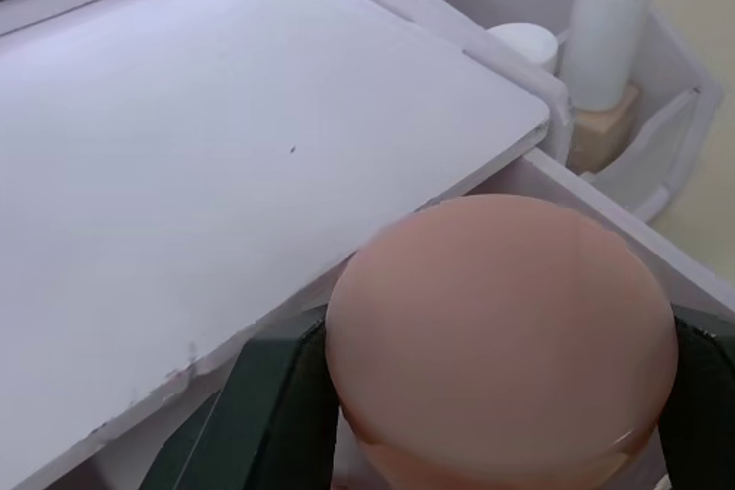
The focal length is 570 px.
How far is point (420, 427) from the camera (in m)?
0.078
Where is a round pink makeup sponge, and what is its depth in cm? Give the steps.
Pixel: (503, 346)
Endpoints: (357, 433), (649, 272)
Size in the image = sqrt((649 - 357)^2 + (433 - 272)^2) = 333 px
Real size: about 5.4 cm
Depth = focal length * real size / size in the image = 570 * 5.4 / 333 = 9.2 cm
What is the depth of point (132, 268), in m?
0.115
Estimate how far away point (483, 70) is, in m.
0.151
